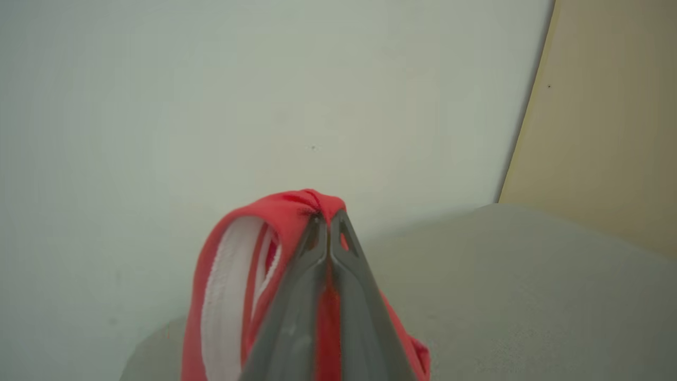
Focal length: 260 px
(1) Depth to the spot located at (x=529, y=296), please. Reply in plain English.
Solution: Around 34.7 cm.
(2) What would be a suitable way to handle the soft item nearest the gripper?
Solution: Grip it firmly and lift slowly, avoiding snags.
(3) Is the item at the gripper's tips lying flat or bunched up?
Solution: Bunched up
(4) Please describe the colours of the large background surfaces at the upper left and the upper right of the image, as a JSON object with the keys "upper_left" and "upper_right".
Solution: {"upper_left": "white", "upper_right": "beige"}
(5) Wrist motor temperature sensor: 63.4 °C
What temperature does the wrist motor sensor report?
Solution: 63.4 °C
